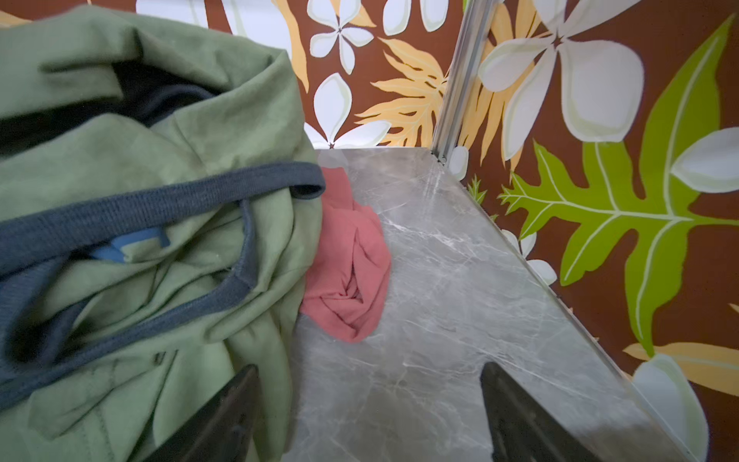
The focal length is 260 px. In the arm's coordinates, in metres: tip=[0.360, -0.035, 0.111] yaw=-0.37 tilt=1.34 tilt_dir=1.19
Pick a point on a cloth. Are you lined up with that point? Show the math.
Cloth: at (347, 276)
Spot straight below the gripper: (352, 453)
Error right in the image ≈ -0.011 m
Error up in the image ≈ 0.113 m
Image right, in the arm's axes = (cos(yaw), sin(yaw)) = (cos(-0.37), sin(-0.37)) = (0.932, -0.362)
Image up, in the arm's axes = (-sin(yaw), cos(yaw)) = (0.362, 0.932)
Move = error right × image right + error up × image up = -0.011 × (0.932, -0.362) + 0.113 × (0.362, 0.932) = (0.031, 0.109) m
Goal = tip + move = (0.360, -0.035) + (0.031, 0.109) = (0.391, 0.074) m
Length of the move = √(0.031² + 0.109²) = 0.113 m
Lined up (within 0.02 m)? 0.113 ≥ 0.02, so no
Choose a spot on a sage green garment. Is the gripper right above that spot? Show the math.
Sage green garment: at (111, 411)
Spot straight below the gripper: (352, 453)
Error right in the image ≈ -0.116 m
Error up in the image ≈ 0.003 m
Image right, in the arm's axes = (cos(yaw), sin(yaw)) = (cos(-0.37), sin(-0.37)) = (0.932, -0.362)
Image up, in the arm's axes = (-sin(yaw), cos(yaw)) = (0.362, 0.932)
Move = error right × image right + error up × image up = -0.116 × (0.932, -0.362) + 0.003 × (0.362, 0.932) = (-0.107, 0.045) m
Goal = tip + move = (0.360, -0.035) + (-0.107, 0.045) = (0.253, 0.010) m
Length of the move = √((-0.107)² + 0.045²) = 0.116 m
Lined up (within 0.02 m)? 0.116 ≥ 0.02, so no
